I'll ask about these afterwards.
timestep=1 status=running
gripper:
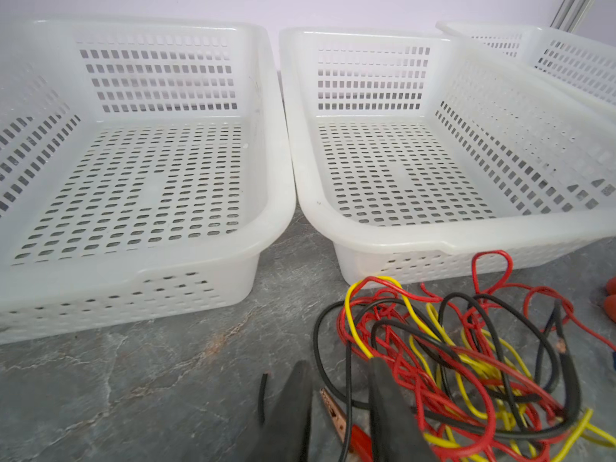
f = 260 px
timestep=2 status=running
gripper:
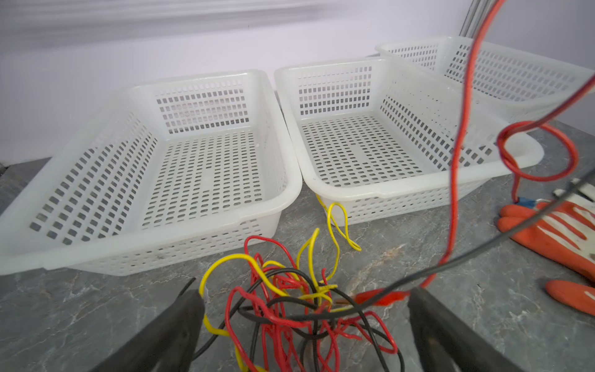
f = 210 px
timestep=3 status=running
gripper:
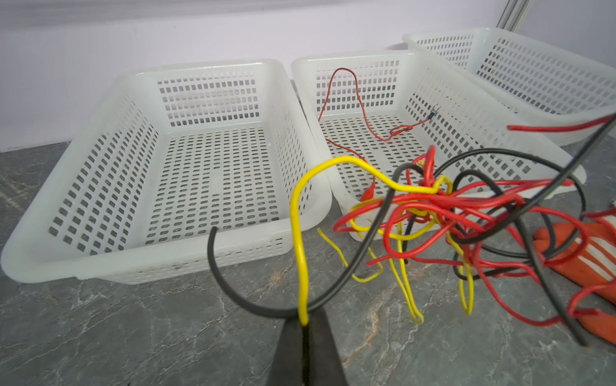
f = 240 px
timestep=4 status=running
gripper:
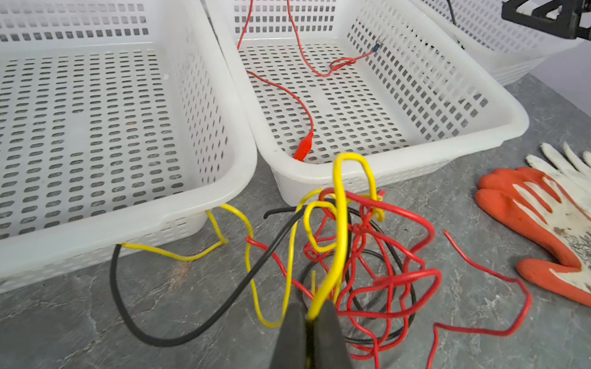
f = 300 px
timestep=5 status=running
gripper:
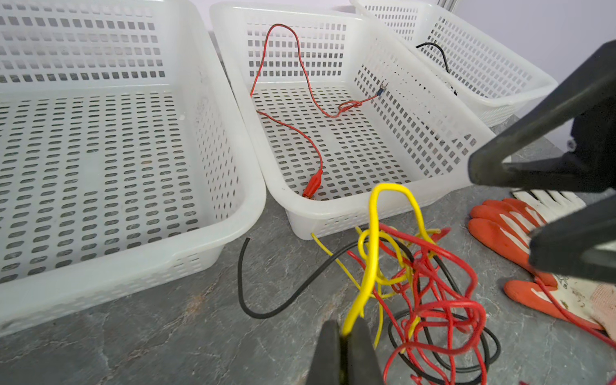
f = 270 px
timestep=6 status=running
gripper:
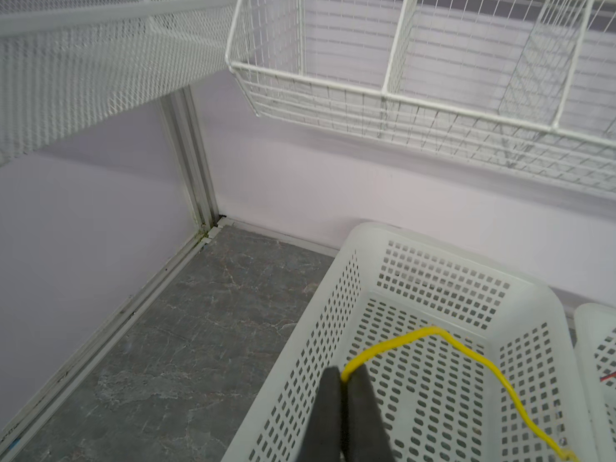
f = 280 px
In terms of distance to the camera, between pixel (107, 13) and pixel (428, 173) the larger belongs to pixel (428, 173).
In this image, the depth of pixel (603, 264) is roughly 356 mm.
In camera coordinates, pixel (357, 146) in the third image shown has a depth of 431 mm.
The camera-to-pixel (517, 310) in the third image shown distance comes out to 269 mm.
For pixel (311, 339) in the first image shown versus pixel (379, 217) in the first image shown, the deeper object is pixel (379, 217) in the first image shown.
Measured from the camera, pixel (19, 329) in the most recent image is 356 mm away.
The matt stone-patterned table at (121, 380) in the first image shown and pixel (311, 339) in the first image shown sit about 121 mm from each other.
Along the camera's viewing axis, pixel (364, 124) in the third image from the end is 375 mm out.
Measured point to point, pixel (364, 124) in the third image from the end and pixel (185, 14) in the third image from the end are 235 mm apart.
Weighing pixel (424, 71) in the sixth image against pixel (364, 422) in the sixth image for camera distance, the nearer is pixel (364, 422) in the sixth image.
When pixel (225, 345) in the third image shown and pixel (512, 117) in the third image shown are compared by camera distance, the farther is pixel (512, 117) in the third image shown.
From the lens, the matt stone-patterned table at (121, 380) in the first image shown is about 178 mm away.
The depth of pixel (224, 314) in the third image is 255 mm.
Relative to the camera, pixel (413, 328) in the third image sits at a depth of 254 mm.
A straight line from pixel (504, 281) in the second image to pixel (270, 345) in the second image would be 263 mm long.
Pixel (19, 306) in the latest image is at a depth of 350 mm.
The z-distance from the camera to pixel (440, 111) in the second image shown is 333 mm.
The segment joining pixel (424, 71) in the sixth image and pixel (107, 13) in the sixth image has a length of 286 mm.
